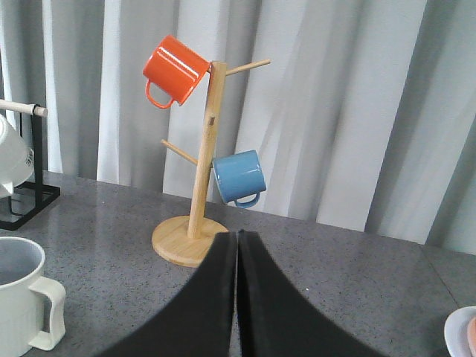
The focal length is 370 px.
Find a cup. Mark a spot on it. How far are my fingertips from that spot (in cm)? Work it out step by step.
Where the fingertips would meet: pixel (244, 270), depth ≈ 11.7 cm
Cup: pixel (239, 174), depth ≈ 53.4 cm
Forward = object depth - fingertip depth = 53.4 - 11.7 = 41.7 cm
Right of the fingertips ≈ 0.2 cm
Down from the fingertips ≈ -2.5 cm
Distance = √(forward² + right² + down²) = √(41.7² + 0.2² + (-2.5)²) = 41.8 cm
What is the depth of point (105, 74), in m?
0.653
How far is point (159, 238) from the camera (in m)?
0.577
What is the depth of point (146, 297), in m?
0.473
